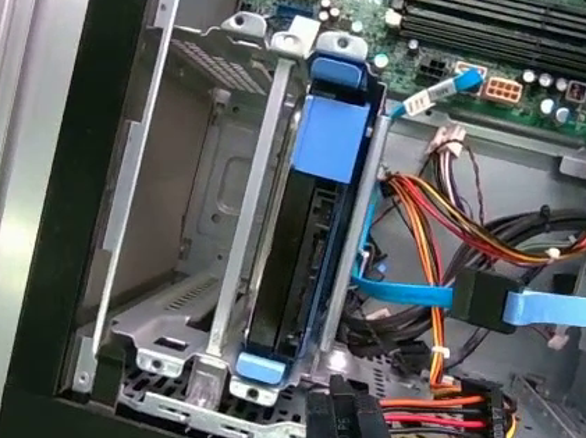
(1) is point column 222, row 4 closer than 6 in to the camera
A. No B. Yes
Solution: A.
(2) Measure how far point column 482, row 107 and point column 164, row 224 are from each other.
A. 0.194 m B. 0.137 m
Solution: A.
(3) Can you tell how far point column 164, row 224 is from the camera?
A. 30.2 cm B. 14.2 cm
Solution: A.
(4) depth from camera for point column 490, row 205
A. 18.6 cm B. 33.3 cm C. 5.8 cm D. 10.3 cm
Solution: B.
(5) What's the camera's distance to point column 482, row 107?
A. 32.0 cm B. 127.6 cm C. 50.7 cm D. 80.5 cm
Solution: A.
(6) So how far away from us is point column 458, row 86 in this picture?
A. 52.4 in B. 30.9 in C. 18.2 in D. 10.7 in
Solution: D.
